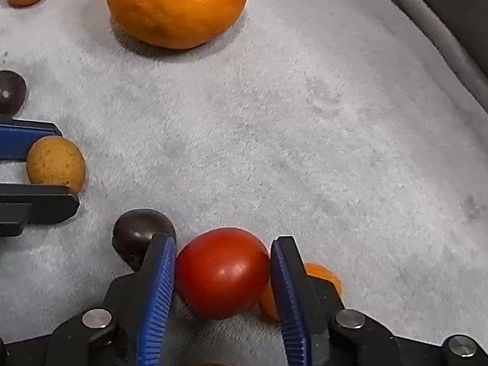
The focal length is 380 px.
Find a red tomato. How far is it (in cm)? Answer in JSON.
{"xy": [221, 280], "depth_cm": 11.7}
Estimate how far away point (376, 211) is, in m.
0.157
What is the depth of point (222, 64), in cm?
19.0
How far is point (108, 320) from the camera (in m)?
0.078
